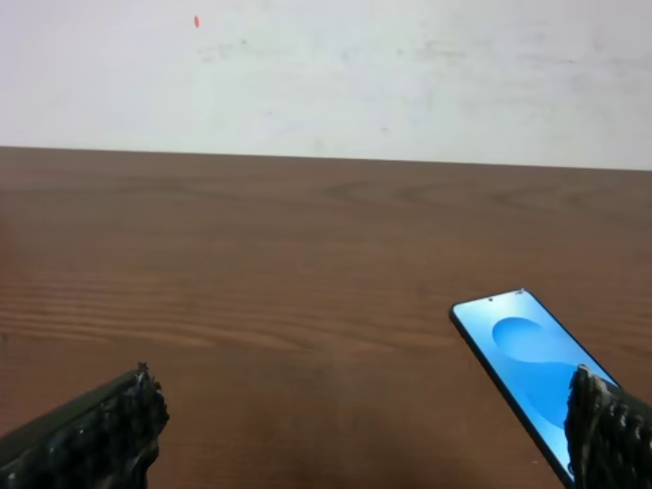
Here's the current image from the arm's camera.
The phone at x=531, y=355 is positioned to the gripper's right.
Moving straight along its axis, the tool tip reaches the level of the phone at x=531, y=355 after 6.9 in.
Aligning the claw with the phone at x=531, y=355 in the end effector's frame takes 4.5 in right and 5.4 in down.
